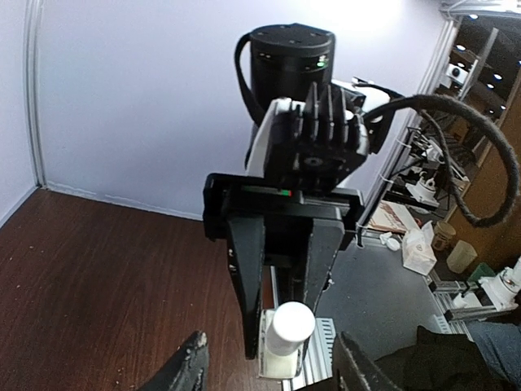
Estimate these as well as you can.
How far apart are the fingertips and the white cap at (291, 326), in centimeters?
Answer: 1.1 centimeters
